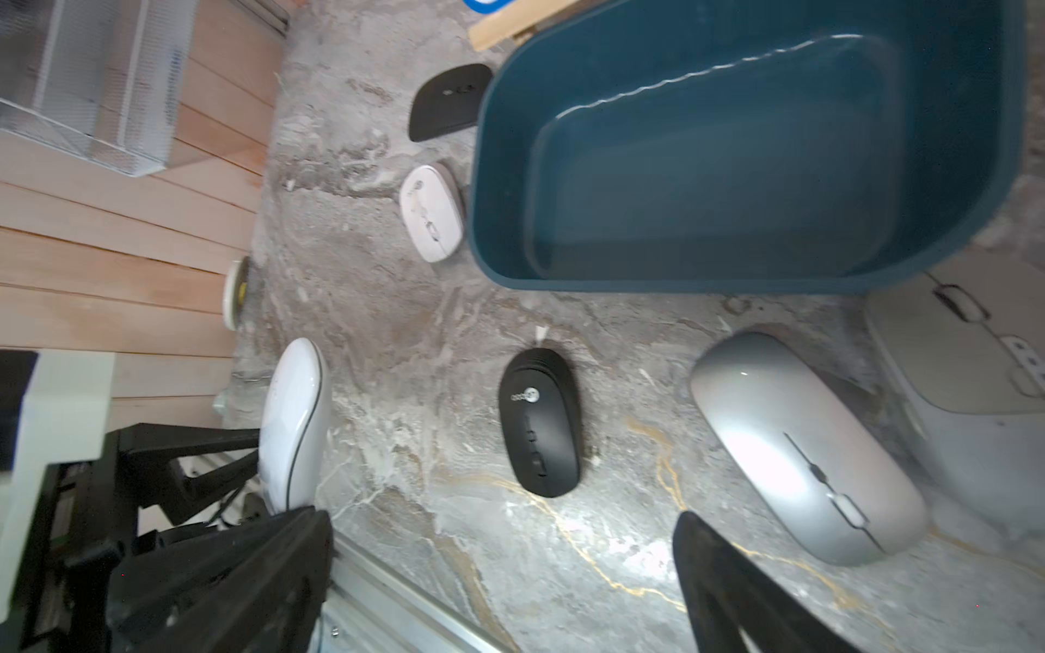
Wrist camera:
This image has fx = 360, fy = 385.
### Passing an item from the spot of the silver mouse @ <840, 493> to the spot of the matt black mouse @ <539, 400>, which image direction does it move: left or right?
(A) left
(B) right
A

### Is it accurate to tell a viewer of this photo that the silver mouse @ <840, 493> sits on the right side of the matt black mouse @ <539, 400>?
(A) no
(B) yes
B

